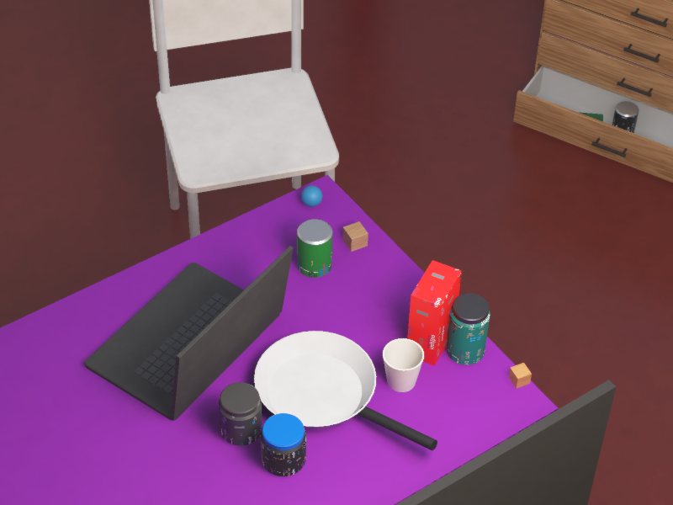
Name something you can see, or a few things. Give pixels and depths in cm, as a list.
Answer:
- cube (355, 236): 326.4 cm

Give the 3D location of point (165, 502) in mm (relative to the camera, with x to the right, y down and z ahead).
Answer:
(-319, 465, 2839)

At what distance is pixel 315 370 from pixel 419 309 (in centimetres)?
25.2

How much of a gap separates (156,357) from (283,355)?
257mm

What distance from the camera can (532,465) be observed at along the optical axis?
281.5cm

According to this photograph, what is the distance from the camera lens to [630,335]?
14.102 feet

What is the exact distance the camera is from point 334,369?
10.034 feet

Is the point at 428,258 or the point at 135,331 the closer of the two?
the point at 135,331

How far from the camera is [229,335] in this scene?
295.8 centimetres

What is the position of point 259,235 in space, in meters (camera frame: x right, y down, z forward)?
(-0.168, -0.038, 3.318)

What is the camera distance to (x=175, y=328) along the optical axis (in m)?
3.115

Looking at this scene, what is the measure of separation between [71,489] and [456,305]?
821 millimetres

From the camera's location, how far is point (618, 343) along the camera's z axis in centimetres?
427.6

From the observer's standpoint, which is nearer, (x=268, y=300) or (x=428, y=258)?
(x=268, y=300)

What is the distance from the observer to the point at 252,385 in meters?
2.901

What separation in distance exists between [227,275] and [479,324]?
0.575m

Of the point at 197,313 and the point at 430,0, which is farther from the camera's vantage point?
the point at 430,0

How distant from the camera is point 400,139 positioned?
4845mm
